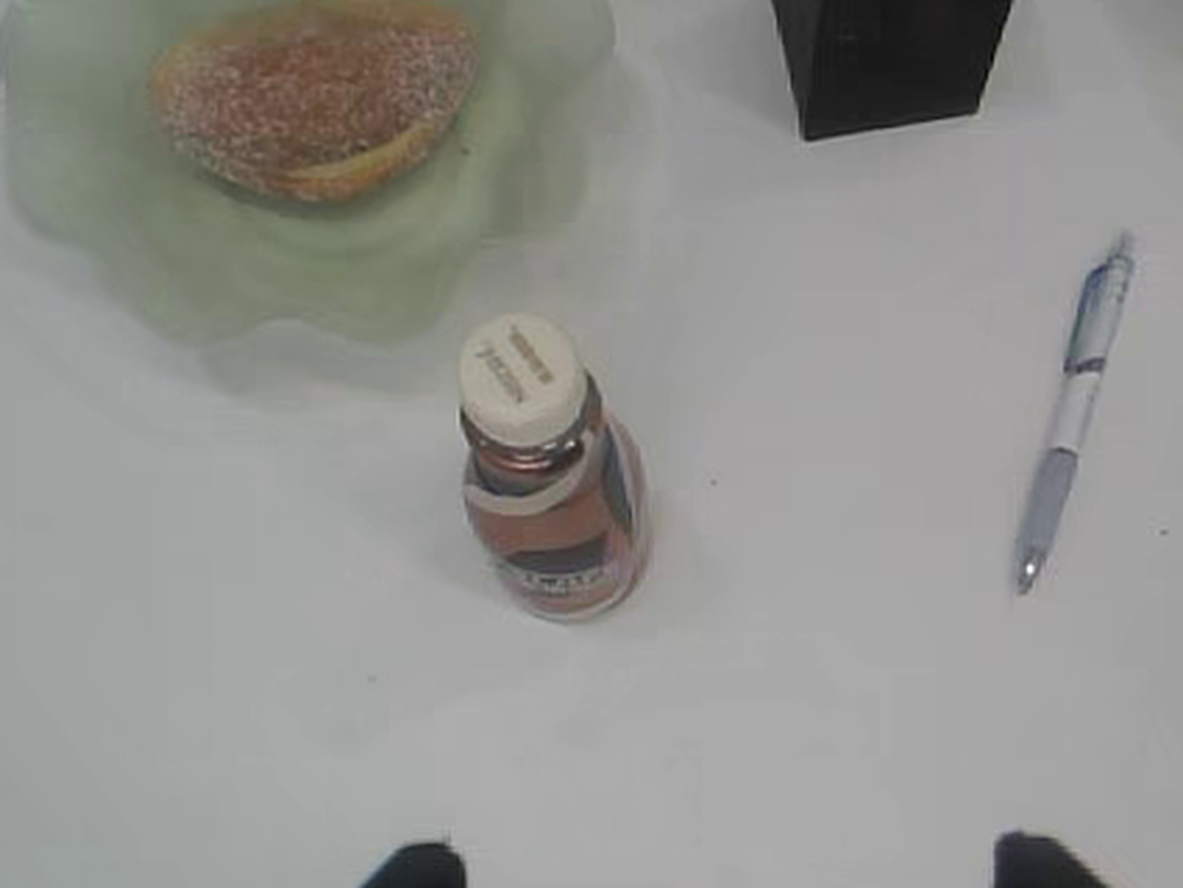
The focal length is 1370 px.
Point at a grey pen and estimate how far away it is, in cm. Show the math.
Location: (1106, 288)
Opposite edges: (1024, 594), (1117, 247)
Size in pixels = √((1117 − 1024)² + (594 − 247)²) = 359 px
True size ≈ 14.2 cm
Distance from the camera = focal length × true size ÷ size in pixels = 1370 × 14.2 ÷ 359 = 54.2 cm
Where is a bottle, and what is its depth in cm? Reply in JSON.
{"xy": [555, 482], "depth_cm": 37.8}
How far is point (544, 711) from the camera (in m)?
0.49
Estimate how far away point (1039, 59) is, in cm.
55.6
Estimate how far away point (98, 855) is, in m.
0.47
